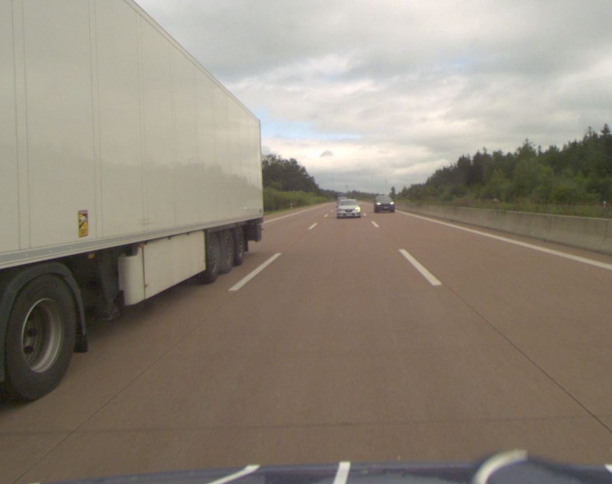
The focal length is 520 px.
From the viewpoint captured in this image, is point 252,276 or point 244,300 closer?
point 244,300

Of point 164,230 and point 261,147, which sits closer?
point 164,230

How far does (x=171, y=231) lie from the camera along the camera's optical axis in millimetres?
7516

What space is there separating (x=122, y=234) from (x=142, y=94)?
1859 millimetres

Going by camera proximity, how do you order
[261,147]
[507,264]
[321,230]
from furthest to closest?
[321,230] > [261,147] > [507,264]

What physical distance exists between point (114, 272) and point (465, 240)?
1365cm

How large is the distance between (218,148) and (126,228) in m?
4.52

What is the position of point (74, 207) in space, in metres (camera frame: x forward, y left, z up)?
(4.88, 2.07, 0.33)

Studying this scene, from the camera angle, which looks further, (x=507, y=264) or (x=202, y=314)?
(x=507, y=264)

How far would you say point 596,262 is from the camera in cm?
1119

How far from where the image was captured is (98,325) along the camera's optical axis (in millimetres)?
6120

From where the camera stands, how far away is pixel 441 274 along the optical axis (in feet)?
34.6

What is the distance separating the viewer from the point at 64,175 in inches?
185

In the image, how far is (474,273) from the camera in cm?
1054

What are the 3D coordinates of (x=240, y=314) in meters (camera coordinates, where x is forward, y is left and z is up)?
(7.83, 0.92, -1.04)

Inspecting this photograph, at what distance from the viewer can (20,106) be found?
409cm

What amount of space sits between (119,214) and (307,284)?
5038 millimetres

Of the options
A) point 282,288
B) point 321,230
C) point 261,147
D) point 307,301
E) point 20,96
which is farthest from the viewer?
point 321,230

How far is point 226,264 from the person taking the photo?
11.2 m

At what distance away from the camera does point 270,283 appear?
10.5 m

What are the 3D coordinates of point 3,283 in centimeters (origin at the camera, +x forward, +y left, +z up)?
(397, 216, -28)

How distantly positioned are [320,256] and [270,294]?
5.46 m

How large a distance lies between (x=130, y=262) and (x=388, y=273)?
19.4 feet
